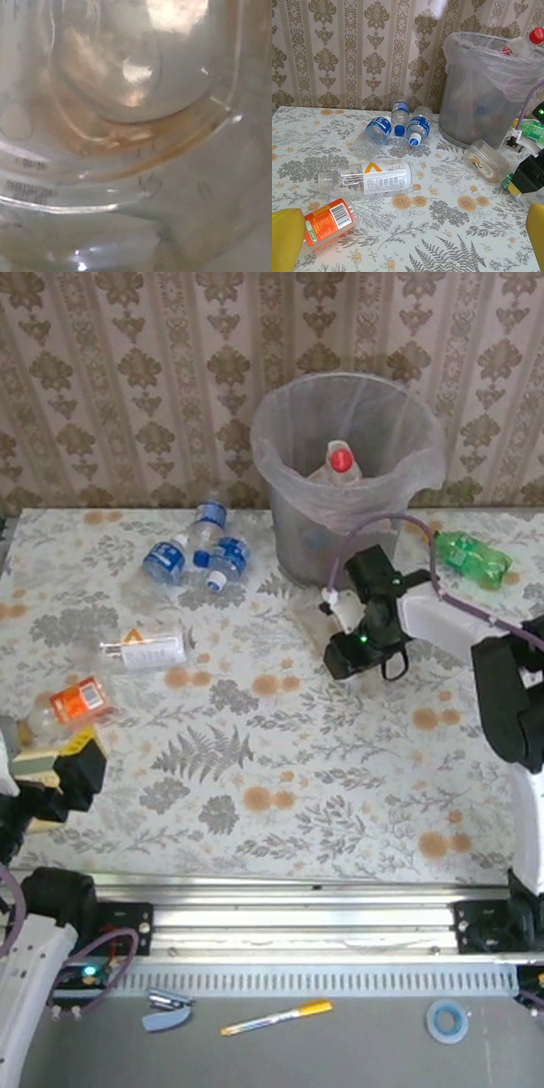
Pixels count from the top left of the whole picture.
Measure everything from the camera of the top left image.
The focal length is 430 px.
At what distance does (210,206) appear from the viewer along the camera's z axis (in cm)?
9.7

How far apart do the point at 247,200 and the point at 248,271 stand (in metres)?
0.017

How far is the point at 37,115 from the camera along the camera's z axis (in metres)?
0.103

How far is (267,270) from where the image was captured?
0.329 ft

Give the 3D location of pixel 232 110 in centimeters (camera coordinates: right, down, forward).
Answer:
(2.1, -0.5, 9.9)

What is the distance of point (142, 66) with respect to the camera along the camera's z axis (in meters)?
0.101

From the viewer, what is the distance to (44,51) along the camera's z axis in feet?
0.337

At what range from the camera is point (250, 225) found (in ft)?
0.328

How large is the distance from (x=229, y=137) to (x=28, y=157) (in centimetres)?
4.6

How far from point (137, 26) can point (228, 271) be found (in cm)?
6.0

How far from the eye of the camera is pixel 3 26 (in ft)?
0.339

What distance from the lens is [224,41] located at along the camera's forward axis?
0.099 metres

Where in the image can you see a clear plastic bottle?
[91, 81]

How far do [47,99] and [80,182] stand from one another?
0.072 feet

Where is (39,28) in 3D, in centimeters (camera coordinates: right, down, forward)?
(-2.3, -2.6, 10.3)
